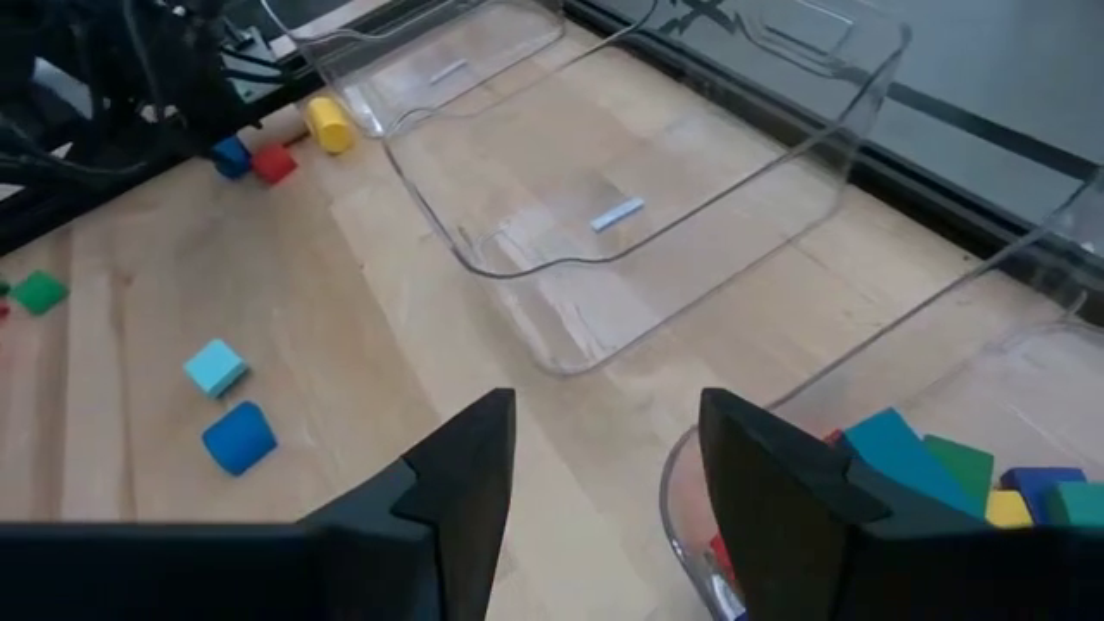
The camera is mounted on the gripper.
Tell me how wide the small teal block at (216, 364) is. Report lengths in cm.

3.0

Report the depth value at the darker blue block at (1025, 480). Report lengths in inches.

8.9

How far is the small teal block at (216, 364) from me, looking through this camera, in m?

0.377

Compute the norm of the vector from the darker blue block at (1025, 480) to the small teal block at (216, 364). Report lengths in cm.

44.9

